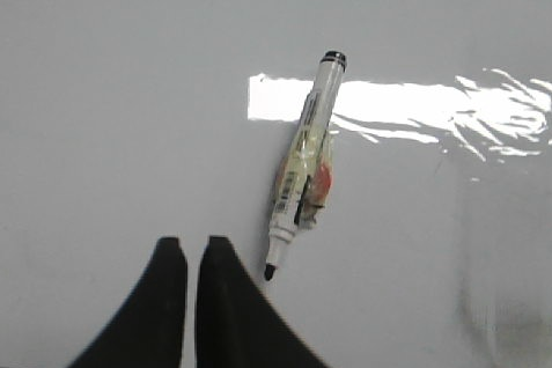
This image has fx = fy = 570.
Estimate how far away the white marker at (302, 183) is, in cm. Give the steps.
Physical size ≈ 13.8 cm
Opposite edges: (271, 278), (345, 56)
Apparent size = √((345 - 271)² + (278 - 56)²) = 234 px
Depth = focal length · physical size / apparent size = 570 · 13.8 / 234 = 33.6 cm
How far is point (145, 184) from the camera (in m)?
0.332
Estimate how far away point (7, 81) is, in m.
0.360
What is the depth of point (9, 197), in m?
0.327
